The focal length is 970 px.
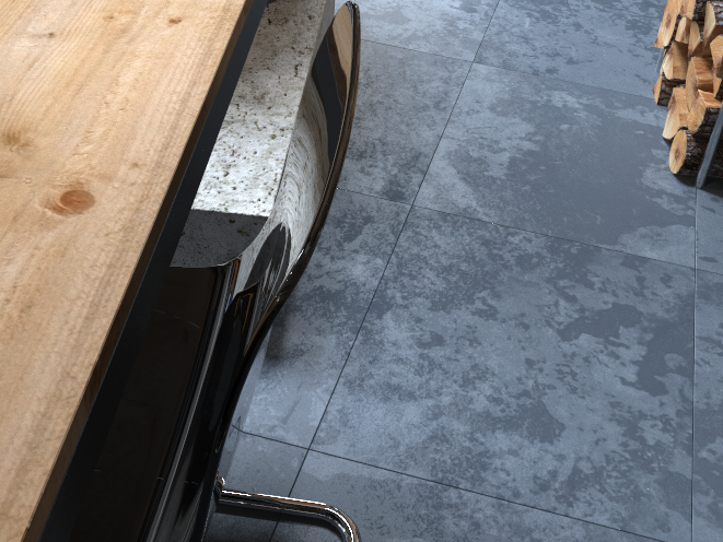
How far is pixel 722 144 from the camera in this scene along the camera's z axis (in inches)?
85.9

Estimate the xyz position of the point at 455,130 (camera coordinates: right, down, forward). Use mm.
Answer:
(226, -337, 2313)

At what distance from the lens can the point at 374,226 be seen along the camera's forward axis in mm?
1996

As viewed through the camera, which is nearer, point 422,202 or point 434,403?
point 434,403

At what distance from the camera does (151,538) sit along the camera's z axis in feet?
2.96

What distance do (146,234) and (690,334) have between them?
131 cm

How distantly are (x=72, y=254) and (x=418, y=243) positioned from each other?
49.9 inches

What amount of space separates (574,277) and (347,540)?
2.57 ft

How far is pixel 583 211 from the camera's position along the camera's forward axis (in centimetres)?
209

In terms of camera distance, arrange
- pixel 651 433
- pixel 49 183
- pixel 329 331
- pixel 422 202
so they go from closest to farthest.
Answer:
pixel 49 183
pixel 651 433
pixel 329 331
pixel 422 202

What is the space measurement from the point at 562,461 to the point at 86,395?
1.06 meters

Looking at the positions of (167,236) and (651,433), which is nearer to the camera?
(167,236)

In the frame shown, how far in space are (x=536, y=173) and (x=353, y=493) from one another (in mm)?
999

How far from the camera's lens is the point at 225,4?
3.59ft

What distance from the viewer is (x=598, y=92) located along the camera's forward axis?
2515 millimetres

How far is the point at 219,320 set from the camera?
112 centimetres

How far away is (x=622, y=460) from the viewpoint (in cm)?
156

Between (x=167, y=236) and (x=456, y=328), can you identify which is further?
(x=456, y=328)

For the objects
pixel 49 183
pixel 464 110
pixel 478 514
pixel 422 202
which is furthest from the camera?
pixel 464 110

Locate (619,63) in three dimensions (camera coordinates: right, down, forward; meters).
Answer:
(0.72, -0.57, 2.65)

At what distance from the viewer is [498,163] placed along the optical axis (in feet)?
7.26

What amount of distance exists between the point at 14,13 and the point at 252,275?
0.37m

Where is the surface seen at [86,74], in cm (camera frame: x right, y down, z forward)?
(-27, -19, 95)
